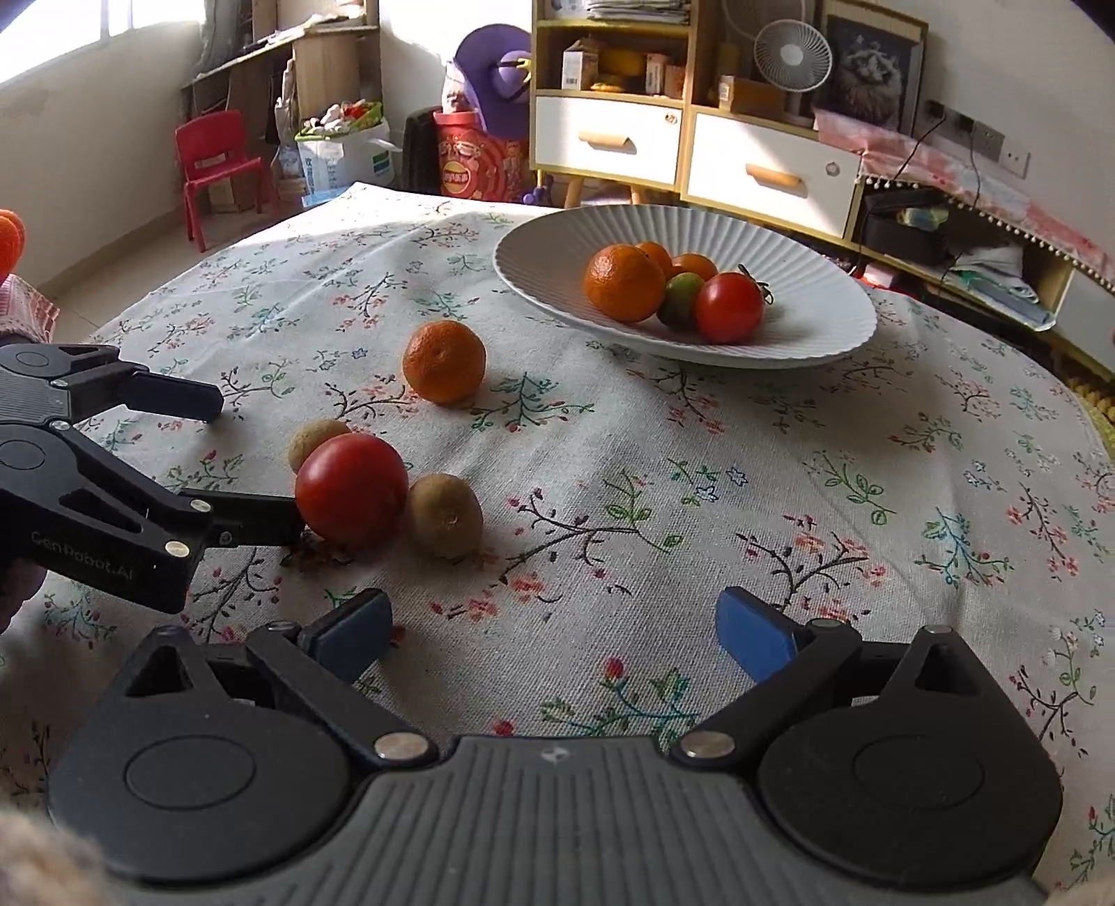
Moving the wide white ribbed bowl at [823, 278] toward the glossy red tomato at [351, 489]: is that a move to the left or to the right in this view? -> left
Going by the image alone, is the glossy red tomato at [351, 489] on the right or the left of the floral-print cloth at [697, 488]? -> left
Seen from the wrist camera, is moving the round orange mandarin toward the floral-print cloth at [697, 488] a move to the right or to the left? -> right
If the wide white ribbed bowl at [823, 278] were slid to the floral-print cloth at [697, 488], which way would it move in the image, down or up? -> down
